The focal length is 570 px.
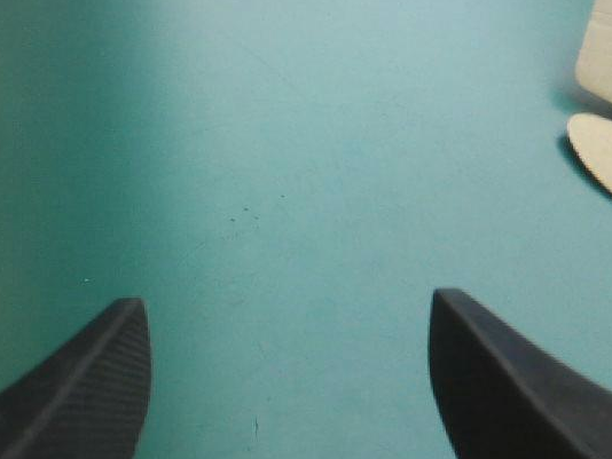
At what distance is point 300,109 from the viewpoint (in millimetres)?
443

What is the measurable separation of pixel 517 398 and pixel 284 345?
248 mm

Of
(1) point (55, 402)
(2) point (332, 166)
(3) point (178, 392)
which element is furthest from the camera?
(2) point (332, 166)

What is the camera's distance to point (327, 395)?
0.312m

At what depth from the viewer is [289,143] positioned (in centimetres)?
41.9

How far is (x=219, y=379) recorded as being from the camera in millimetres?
307

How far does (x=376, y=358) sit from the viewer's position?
1.077 feet

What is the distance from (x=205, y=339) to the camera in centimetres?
31.9

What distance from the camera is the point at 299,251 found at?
363 millimetres

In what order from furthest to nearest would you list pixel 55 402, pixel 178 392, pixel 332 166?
1. pixel 332 166
2. pixel 178 392
3. pixel 55 402

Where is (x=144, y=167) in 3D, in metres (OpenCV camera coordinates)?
(-0.111, -0.043, 0.385)

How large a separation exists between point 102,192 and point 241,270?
10.7 centimetres

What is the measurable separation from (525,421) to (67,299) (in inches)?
11.42

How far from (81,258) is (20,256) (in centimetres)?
3.5

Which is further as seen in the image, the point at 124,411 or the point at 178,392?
the point at 178,392

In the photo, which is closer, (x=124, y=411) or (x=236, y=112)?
(x=124, y=411)

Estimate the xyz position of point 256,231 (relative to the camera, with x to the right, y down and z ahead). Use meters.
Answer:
(-0.032, 0.001, 0.367)

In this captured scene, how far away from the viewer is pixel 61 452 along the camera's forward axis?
0.259 ft

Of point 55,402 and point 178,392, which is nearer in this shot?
point 55,402

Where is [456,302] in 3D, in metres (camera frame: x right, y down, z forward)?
(0.028, 0.014, 0.111)

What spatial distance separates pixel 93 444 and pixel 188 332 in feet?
0.760

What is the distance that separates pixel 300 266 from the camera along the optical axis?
0.357 meters
